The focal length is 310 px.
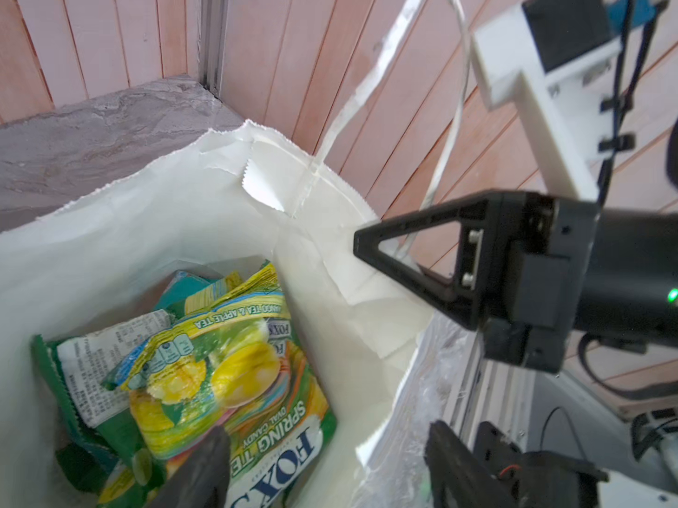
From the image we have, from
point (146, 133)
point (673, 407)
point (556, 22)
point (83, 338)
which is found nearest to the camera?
point (556, 22)

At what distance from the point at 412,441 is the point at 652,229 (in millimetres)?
362

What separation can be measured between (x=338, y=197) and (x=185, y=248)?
12.4cm

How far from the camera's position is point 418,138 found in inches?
20.22

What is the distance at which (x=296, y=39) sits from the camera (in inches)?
20.36

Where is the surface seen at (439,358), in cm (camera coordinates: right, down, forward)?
(15.6, 15.3, 48.7)

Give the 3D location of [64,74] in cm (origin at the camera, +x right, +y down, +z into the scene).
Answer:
(-38.2, -23.4, 42.6)

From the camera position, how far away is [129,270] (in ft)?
0.657

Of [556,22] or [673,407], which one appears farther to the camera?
[673,407]

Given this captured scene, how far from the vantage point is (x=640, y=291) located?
12.8 centimetres

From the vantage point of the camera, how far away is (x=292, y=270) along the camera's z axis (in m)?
0.240

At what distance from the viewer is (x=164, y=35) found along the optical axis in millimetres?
513

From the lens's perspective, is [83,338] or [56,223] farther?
[83,338]

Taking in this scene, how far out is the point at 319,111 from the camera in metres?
0.569

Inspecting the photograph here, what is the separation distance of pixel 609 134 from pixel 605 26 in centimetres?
4.1

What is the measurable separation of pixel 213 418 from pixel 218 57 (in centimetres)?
61.9

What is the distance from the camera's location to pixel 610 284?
0.427 feet

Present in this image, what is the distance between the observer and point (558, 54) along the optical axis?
13.1 cm

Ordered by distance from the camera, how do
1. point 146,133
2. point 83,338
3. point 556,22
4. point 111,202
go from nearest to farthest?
point 556,22, point 111,202, point 83,338, point 146,133

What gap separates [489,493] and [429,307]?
12.0 cm

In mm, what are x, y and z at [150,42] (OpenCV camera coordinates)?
(-306, -321, 502)

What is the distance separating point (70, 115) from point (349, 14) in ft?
1.408

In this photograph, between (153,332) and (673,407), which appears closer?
(153,332)
